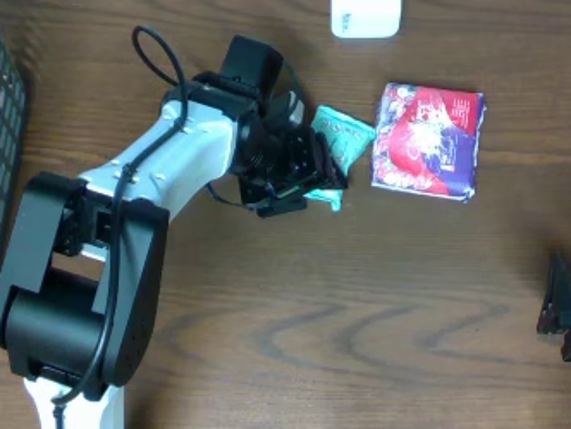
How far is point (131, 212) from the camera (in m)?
0.50
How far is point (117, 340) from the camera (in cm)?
49.8
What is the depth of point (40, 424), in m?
0.58
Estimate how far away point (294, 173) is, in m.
0.83
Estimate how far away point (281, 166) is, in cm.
81.4
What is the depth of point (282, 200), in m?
0.85
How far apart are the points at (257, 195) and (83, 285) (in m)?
0.35
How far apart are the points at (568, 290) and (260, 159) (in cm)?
32.1
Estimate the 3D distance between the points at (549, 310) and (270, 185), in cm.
30.6
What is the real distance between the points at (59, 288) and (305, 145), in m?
0.37
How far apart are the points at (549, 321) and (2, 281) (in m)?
0.47
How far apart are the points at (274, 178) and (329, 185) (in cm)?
6.0
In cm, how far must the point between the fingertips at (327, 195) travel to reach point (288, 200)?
8.7
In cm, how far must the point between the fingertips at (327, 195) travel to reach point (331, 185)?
9.2
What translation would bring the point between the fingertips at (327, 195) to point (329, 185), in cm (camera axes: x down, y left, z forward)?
-0.9, 0.0, -9.2
